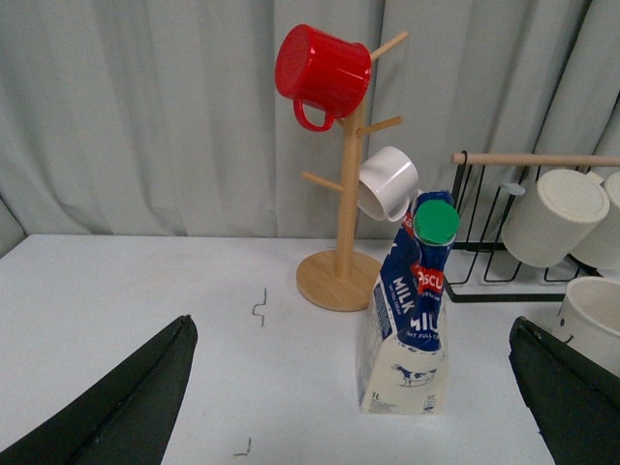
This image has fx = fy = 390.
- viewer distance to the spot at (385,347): 308 millimeters
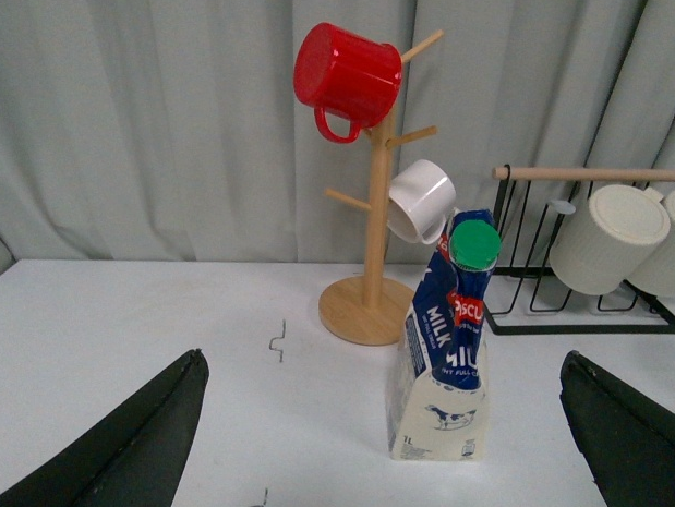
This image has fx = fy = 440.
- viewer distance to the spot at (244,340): 486 millimeters
